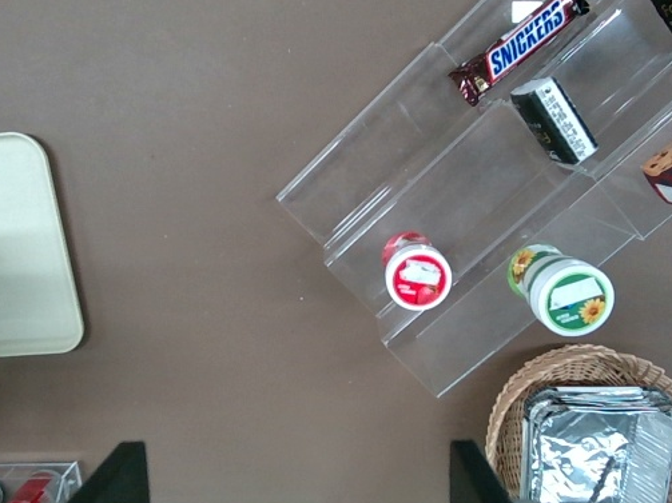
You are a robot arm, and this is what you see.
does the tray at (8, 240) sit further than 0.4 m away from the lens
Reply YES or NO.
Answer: YES
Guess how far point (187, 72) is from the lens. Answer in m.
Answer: It's 0.560 m away.
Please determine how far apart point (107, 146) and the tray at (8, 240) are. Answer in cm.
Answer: Estimated: 16.6 cm.
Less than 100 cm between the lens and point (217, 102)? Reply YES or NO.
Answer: YES
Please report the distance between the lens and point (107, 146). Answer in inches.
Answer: Depth: 22.9 in.
